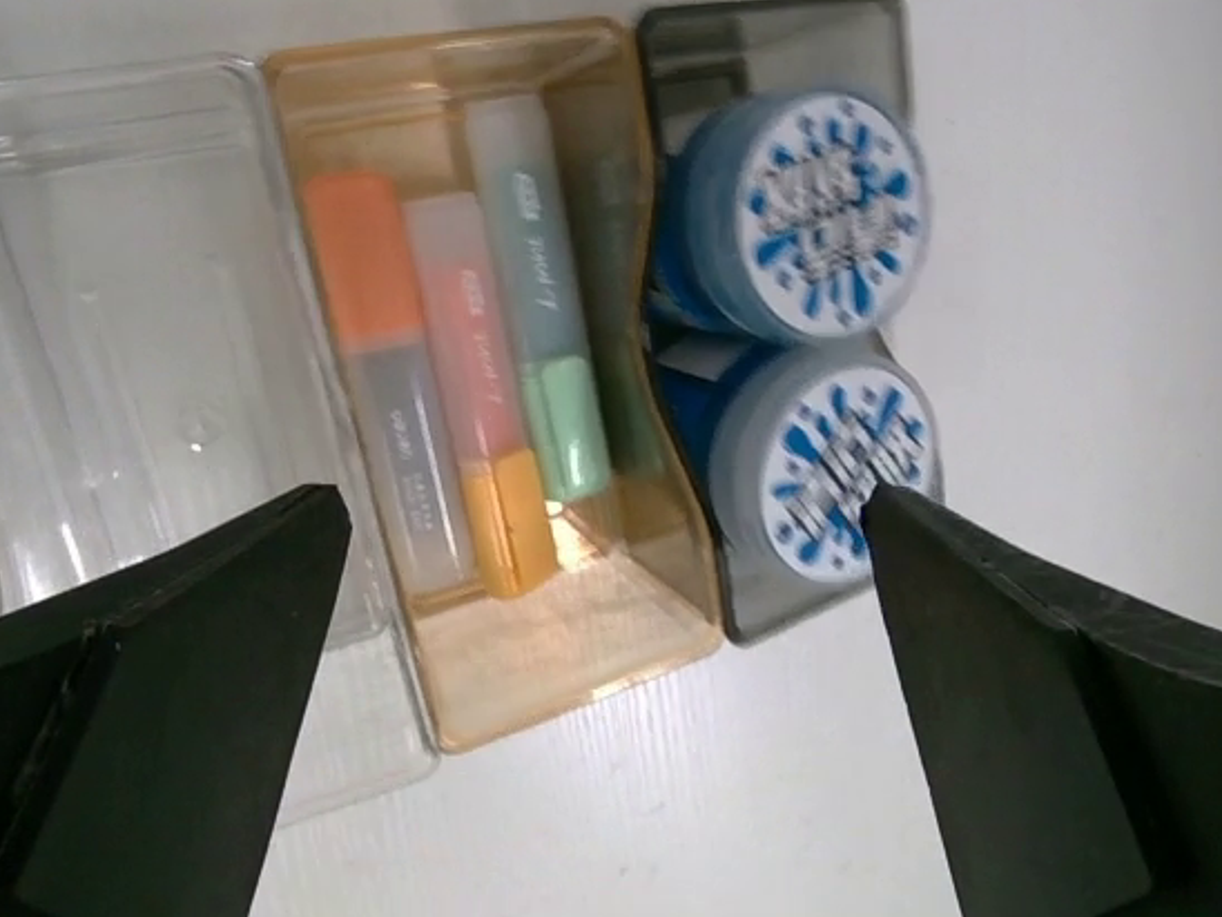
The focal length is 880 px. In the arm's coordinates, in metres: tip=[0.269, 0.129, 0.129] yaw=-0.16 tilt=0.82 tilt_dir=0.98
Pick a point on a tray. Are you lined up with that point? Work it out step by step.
Tray: at (456, 50)
Where the gripper would land if lowered straight down: (467, 410)
Offset right in the image ≈ -0.009 m
Offset up in the image ≈ 0.085 m
Image right, in the arm's axes = (cos(yaw), sin(yaw)) = (cos(-0.16), sin(-0.16)) = (0.987, -0.159)
Image up, in the arm's axes = (-sin(yaw), cos(yaw)) = (0.159, 0.987)
Move = offset right · image right + offset up · image up = -0.009 · (0.987, -0.159) + 0.085 · (0.159, 0.987) = (0.005, 0.085) m
Goal = tip + move = (0.269, 0.129) + (0.005, 0.085) = (0.274, 0.214) m
Length of the move = √(0.005² + 0.085²) = 0.085 m
Lined up (within 0.02 m)? 0.085 ≥ 0.02, so no
